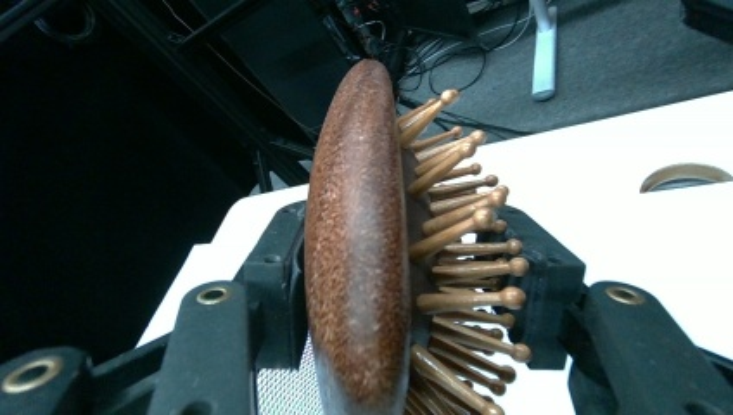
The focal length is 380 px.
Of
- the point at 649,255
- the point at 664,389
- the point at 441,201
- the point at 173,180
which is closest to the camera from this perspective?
the point at 664,389

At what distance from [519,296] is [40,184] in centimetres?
129.8

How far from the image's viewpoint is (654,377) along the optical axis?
2.01 inches

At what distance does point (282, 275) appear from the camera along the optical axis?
0.075 m

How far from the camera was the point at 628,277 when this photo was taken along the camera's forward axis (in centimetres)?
21.6

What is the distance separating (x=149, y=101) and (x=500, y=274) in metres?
1.485

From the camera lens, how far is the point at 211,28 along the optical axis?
1111 mm

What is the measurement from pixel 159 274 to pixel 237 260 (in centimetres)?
98.3

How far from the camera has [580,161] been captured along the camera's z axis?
0.308 m

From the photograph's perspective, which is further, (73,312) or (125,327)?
(125,327)

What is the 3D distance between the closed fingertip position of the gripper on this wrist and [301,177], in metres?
1.571

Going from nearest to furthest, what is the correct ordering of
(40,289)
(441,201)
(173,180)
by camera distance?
(441,201)
(40,289)
(173,180)

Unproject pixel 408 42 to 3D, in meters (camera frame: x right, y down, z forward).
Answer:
(0.207, -0.796, 1.814)

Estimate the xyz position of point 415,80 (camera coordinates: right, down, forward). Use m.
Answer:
(0.227, -0.578, 1.717)

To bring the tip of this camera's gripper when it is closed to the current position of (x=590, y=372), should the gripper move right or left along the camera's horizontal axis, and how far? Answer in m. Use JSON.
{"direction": "right", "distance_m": 0.033}

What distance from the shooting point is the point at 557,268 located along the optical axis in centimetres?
7.4

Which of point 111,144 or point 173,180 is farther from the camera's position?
point 173,180

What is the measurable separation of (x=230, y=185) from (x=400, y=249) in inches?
63.97

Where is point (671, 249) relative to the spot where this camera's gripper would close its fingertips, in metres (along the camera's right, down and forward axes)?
(0.165, 0.018, 0.100)

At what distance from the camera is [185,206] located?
138.3cm

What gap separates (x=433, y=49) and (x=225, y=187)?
1.146 m

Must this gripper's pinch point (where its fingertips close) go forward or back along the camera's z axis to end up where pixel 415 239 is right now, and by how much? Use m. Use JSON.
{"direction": "back", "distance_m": 0.029}

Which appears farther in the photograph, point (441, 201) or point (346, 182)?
point (441, 201)

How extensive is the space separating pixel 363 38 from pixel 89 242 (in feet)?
4.401

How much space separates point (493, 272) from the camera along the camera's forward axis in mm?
80

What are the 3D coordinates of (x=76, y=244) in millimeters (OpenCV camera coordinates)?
(-825, 108, 1063)

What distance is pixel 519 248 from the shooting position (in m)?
0.082
